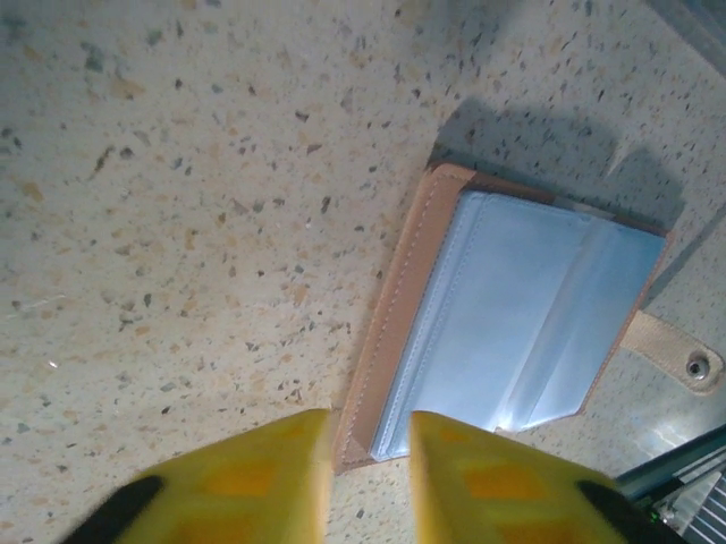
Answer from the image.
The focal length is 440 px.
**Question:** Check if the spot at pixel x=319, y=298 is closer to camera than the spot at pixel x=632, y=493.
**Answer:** Yes

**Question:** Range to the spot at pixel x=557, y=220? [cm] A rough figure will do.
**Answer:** 14

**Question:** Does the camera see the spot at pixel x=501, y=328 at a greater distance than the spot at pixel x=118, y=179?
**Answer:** Yes

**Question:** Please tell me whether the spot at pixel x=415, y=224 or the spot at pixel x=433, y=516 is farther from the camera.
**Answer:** spot at pixel x=415, y=224

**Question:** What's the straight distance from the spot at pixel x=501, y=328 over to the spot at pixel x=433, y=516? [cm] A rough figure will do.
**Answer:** 10

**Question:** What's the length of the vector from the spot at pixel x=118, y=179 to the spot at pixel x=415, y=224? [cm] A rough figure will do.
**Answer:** 7

